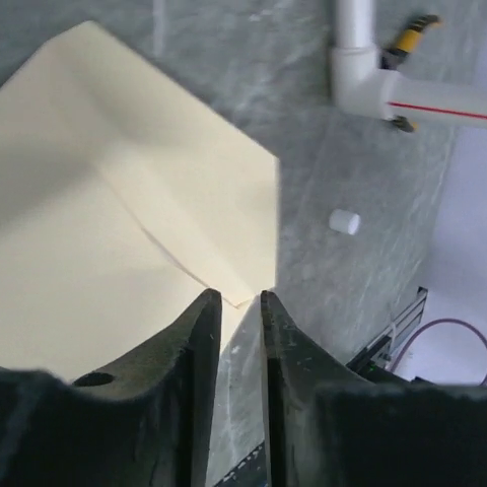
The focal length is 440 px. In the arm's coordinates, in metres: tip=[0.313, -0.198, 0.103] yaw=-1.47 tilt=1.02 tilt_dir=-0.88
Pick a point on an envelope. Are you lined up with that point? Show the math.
Envelope: pixel (86, 210)
Going straight down, the gripper lands at: (84, 236)
Error right in the image ≈ 0.002 m
Error up in the image ≈ 0.012 m
Image right, in the arm's axes = (cos(yaw), sin(yaw)) = (cos(-1.47), sin(-1.47)) = (0.101, -0.995)
Image up, in the arm's axes = (-sin(yaw), cos(yaw)) = (0.995, 0.101)
Move = error right × image right + error up × image up = 0.002 × (0.101, -0.995) + 0.012 × (0.995, 0.101) = (0.012, -0.001) m
Goal = tip + move = (0.313, -0.198) + (0.012, -0.001) = (0.325, -0.199) m
Distance to move = √(0.012² + (-0.001)²) = 0.012 m
Lined up (within 0.02 m)? 0.012 < 0.02, so yes
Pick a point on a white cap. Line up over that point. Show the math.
White cap: pixel (343, 222)
Going straight down, the gripper lands at: (84, 236)
Error right in the image ≈ 0.242 m
Error up in the image ≈ -0.058 m (measured in the arm's xy plane; from this camera angle, the point appears above the landing spot)
Image right, in the arm's axes = (cos(yaw), sin(yaw)) = (cos(-1.47), sin(-1.47)) = (0.101, -0.995)
Image up, in the arm's axes = (-sin(yaw), cos(yaw)) = (0.995, 0.101)
Move = error right × image right + error up × image up = 0.242 × (0.101, -0.995) + (-0.058) × (0.995, 0.101) = (-0.033, -0.247) m
Goal = tip + move = (0.313, -0.198) + (-0.033, -0.247) = (0.280, -0.445) m
Distance to move = √((-0.033)² + (-0.247)²) = 0.249 m
Lined up before the move (within 0.02 m)? 0.249 ≥ 0.02, so no
